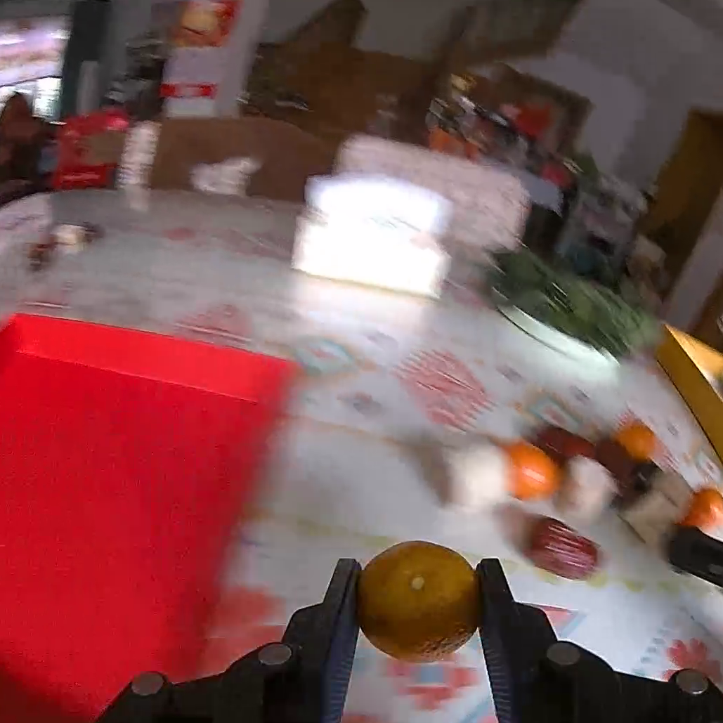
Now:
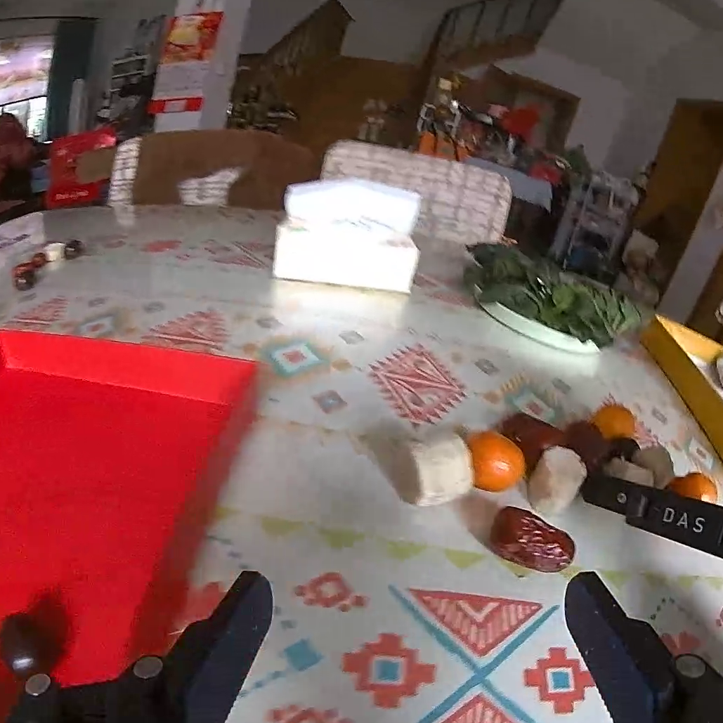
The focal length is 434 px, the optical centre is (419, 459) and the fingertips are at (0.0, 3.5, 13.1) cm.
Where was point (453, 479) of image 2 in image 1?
[490, 488]
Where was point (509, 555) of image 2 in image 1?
[543, 563]
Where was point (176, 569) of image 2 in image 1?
[213, 570]
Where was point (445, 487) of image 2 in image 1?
[482, 496]
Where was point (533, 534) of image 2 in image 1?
[567, 544]
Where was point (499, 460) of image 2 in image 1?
[535, 471]
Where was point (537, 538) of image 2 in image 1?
[570, 548]
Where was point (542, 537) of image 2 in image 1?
[575, 547]
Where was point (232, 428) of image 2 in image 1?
[265, 427]
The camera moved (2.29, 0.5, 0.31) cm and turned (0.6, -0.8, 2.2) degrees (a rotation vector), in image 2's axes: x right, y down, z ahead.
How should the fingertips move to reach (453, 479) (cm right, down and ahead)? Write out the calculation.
Match in image 1: (490, 488)
Lens distortion: small
Corrected for the turn = (490, 488) rotated by (-0.6, 0.8, -2.2) degrees = (497, 490)
Disparity in x = 497 - 453 = 44 px
Pixels from centre = 497 - 419 = 78 px
Depth = (focal length * move right - pixels from centre * move ahead) / disparity = (434 * 2.29 - 78 * 0.31) / 44 = (993.86 - 24.18) / 44 = 969.68 / 44 = 22.0 cm
Right of the camera = (x - centre x) * depth / focal length = (453 - 419) * 22.0 / 434 = 1.7 cm
Down from the camera = (y - centre y) * depth / focal length = (479 - 459) * 22.0 / 434 = 1.0 cm
Offset = (right, down, depth) - fingertips = (1.7, 1.0, 22.0) - (0.0, 3.5, 13.1) = (1.7, -2.5, 8.9) cm
Would closing now pinch that exact spot? no
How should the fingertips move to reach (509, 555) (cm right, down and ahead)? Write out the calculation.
Match in image 1: (543, 563)
Lens distortion: too large to triangulate
Depth ≈ 20.6 cm
Right of the camera ≈ 4.4 cm
Down from the camera ≈ 4.7 cm
Offset = (right, down, depth) - fingertips = (4.4, 4.7, 20.6) - (0.0, 3.5, 13.1) = (4.4, 1.2, 7.5) cm
Would closing now pinch that exact spot? no
